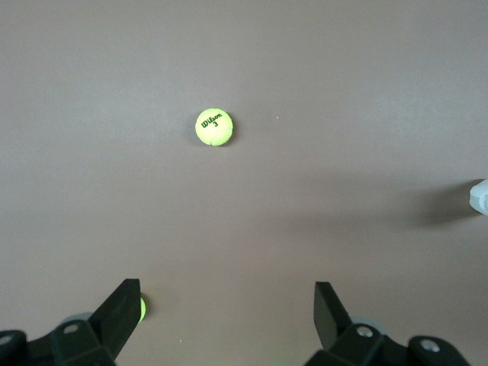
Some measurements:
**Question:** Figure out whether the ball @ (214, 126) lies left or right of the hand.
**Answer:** left

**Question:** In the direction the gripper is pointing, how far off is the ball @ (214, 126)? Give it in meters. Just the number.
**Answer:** 0.374

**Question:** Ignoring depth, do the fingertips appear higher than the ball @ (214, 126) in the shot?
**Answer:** no

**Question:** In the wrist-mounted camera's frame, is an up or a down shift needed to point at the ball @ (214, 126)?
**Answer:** up

